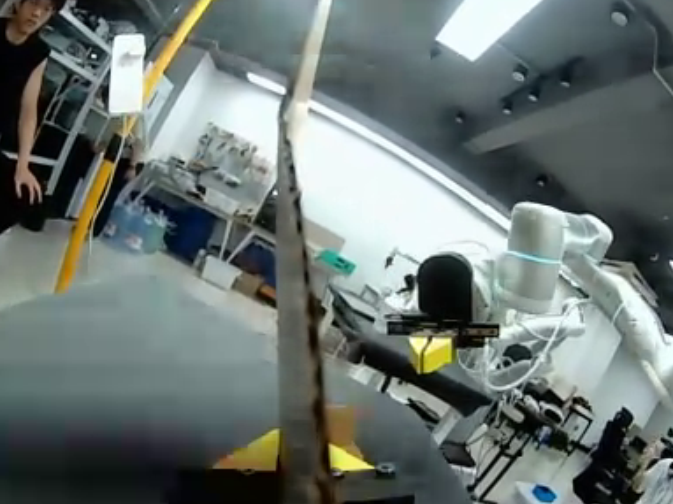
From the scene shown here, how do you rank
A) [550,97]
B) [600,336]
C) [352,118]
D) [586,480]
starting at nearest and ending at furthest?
[586,480] < [550,97] < [352,118] < [600,336]

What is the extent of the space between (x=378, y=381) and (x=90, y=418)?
1.312 m

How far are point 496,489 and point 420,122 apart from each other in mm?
4342

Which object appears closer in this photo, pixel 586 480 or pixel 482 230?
pixel 586 480

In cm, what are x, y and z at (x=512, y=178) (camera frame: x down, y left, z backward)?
(-113.2, -258.3, -496.1)

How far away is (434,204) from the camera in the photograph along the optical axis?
5.172 meters

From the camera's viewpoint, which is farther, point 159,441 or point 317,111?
point 317,111

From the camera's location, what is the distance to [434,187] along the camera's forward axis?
16.965 ft

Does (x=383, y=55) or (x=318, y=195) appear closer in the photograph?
(x=383, y=55)

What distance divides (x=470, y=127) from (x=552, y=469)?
462.2 cm

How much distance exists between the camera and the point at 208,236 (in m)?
4.342

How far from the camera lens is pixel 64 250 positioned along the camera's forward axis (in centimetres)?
241.2

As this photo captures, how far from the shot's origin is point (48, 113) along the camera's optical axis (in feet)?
7.657

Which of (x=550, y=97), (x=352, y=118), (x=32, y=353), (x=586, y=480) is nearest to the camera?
(x=32, y=353)

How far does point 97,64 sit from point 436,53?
3.313 meters

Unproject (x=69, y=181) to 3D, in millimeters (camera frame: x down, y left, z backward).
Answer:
(-802, 2627, -2983)

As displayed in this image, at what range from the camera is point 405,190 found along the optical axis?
16.722ft

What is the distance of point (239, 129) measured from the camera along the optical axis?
15.823 feet

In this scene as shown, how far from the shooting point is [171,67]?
413.6cm

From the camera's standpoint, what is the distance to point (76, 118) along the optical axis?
269.8 cm

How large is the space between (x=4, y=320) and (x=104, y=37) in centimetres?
343.7

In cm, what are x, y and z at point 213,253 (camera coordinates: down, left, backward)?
(0.2, 148.7, -434.2)

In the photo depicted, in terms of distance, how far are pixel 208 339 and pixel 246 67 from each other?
4.782m
